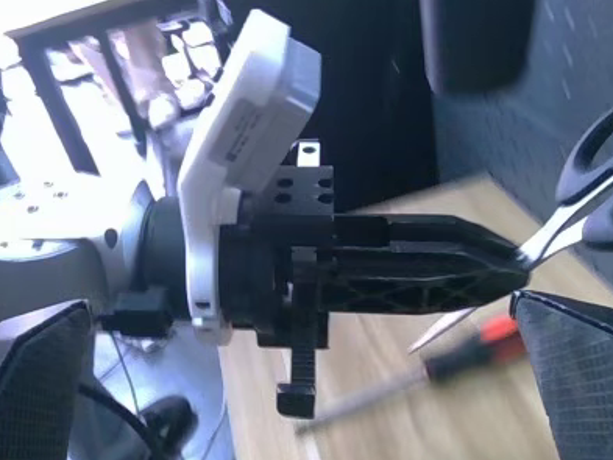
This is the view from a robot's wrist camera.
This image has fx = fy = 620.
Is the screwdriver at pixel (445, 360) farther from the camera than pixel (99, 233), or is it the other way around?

screwdriver at pixel (445, 360)

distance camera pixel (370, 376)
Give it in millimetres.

412

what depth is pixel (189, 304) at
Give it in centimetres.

20.9

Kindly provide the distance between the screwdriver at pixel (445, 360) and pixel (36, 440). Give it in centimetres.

35.3

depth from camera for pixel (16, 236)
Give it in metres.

0.205

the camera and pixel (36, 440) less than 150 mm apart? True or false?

true

